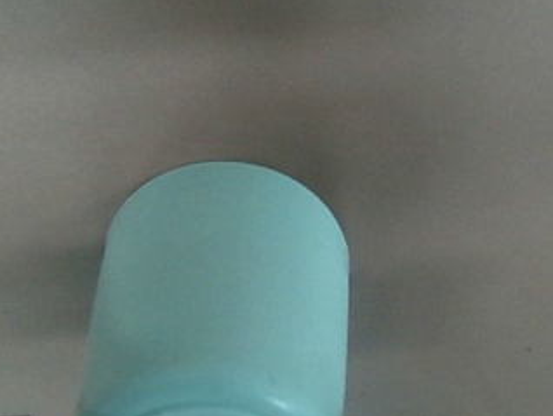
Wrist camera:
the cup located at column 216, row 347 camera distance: 133 mm.
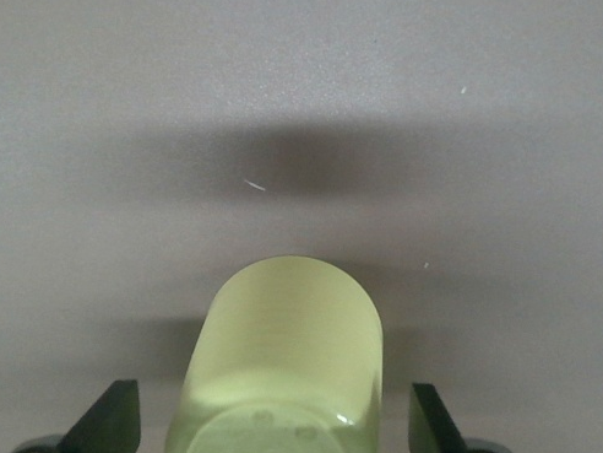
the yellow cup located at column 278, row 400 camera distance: 114 mm.
